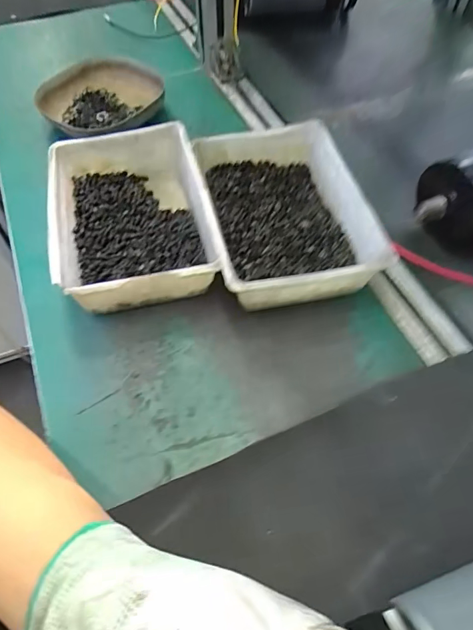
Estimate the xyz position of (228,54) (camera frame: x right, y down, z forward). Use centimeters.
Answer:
(-1.0, -35.2, 57.3)

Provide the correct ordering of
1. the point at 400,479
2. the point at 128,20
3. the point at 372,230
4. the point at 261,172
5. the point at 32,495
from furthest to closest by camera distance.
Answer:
the point at 128,20, the point at 261,172, the point at 372,230, the point at 400,479, the point at 32,495

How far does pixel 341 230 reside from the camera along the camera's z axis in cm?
40.4

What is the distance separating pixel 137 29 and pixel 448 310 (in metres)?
0.628

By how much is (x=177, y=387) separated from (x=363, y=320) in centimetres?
16.7

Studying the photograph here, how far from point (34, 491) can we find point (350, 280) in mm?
267

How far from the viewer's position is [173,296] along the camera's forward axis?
37.5 cm

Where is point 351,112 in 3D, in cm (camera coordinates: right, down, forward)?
(14.7, -25.9, 54.1)

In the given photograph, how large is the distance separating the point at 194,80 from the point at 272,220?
1.034ft

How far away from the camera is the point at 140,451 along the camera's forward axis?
314mm

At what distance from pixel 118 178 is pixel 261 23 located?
1.328ft

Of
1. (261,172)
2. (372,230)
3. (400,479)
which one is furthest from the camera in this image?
(261,172)

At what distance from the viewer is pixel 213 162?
44.9 centimetres

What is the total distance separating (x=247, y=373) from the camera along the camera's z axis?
351 millimetres

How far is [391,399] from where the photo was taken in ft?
1.061

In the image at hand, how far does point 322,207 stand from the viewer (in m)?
0.438

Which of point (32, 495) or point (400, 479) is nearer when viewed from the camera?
point (32, 495)

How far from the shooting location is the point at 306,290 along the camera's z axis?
350mm

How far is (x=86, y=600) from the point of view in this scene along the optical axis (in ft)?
0.557

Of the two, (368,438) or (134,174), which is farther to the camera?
(134,174)

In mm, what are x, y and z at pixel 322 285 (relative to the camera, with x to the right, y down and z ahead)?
(71, -24, 348)

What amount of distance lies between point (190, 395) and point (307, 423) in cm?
9.5
